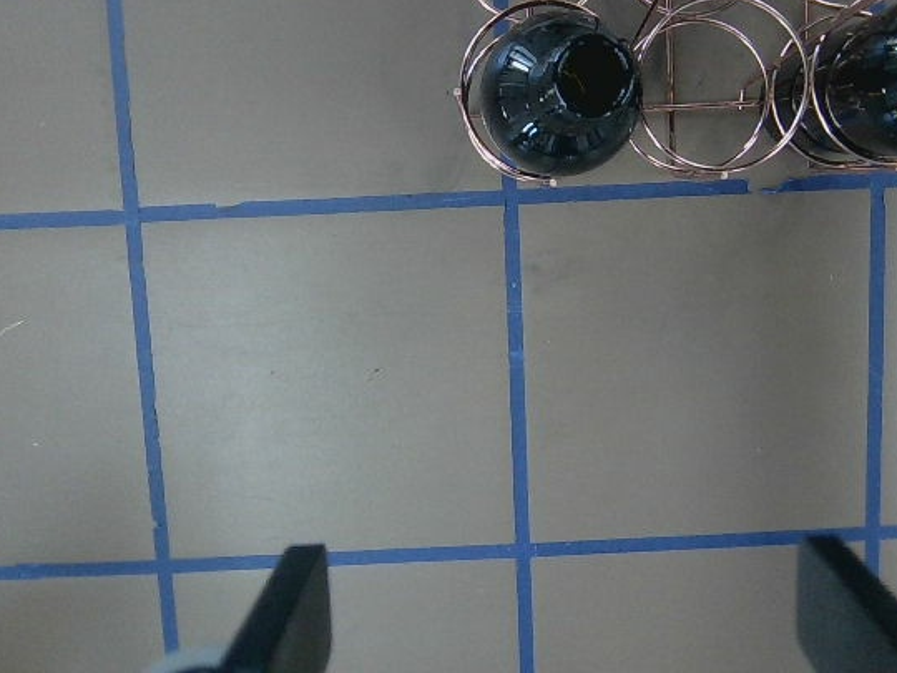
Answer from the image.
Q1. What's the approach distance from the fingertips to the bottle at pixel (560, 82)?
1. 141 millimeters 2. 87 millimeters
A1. 2. 87 millimeters

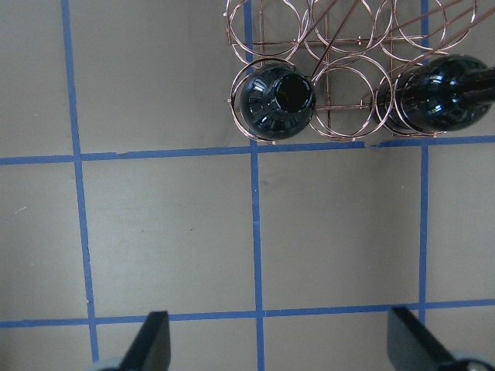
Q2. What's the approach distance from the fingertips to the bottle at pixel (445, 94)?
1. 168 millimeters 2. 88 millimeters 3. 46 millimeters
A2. 1. 168 millimeters

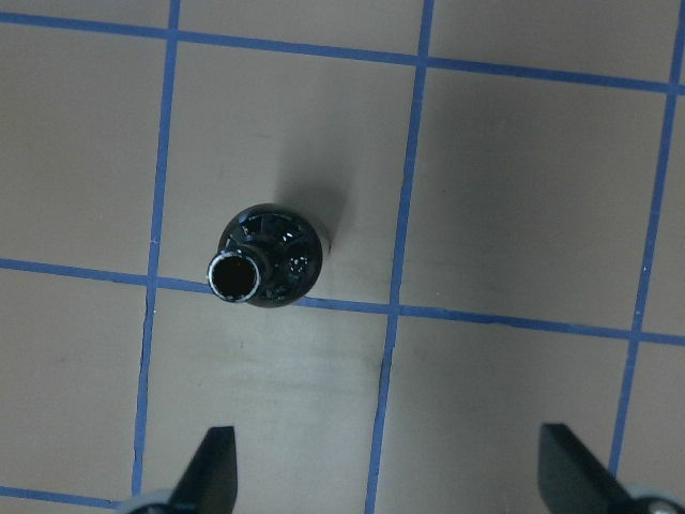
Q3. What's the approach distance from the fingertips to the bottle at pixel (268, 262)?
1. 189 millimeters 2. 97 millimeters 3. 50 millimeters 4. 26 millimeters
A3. 2. 97 millimeters

